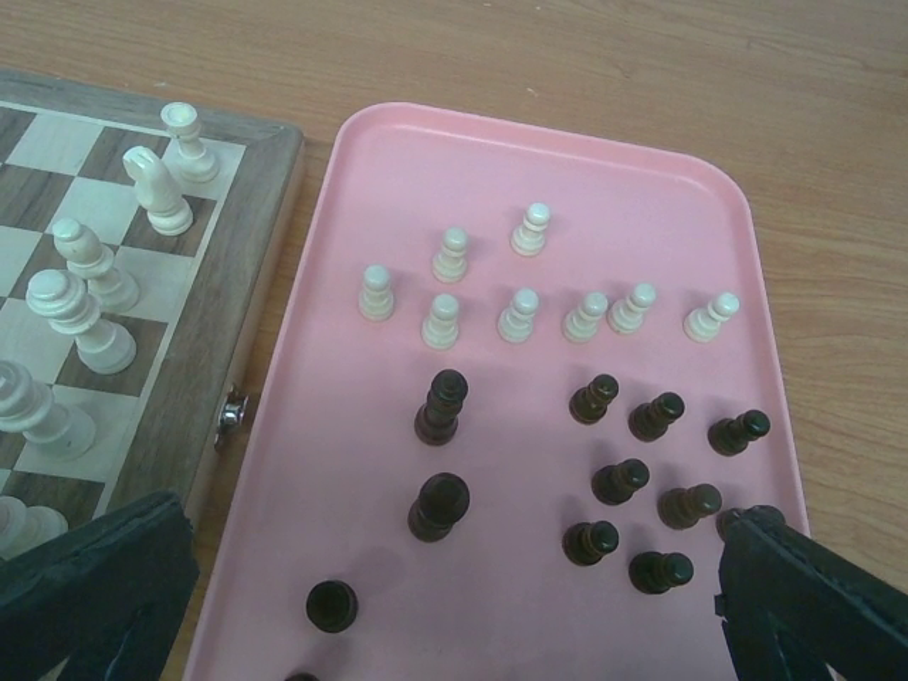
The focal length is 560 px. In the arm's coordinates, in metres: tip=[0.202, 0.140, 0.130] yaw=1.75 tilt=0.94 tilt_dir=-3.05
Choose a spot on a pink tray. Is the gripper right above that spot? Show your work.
Pink tray: at (484, 603)
Spot straight below the gripper: (421, 587)
Offset right in the image ≈ 0.022 m
Offset up in the image ≈ -0.005 m
Image right, in the arm's axes = (cos(yaw), sin(yaw)) = (cos(1.75), sin(1.75)) = (-0.178, 0.984)
Image up, in the arm's axes = (-sin(yaw), cos(yaw)) = (-0.984, -0.178)
Move = offset right · image right + offset up · image up = 0.022 · (-0.178, 0.984) + (-0.005) · (-0.984, -0.178) = (0.001, 0.023) m
New position = tip + move = (0.202, 0.140) + (0.001, 0.023) = (0.203, 0.163) m
Length of the move = √(0.001² + 0.023²) = 0.023 m
Lined up (within 0.02 m)? 0.023 ≥ 0.02, so no
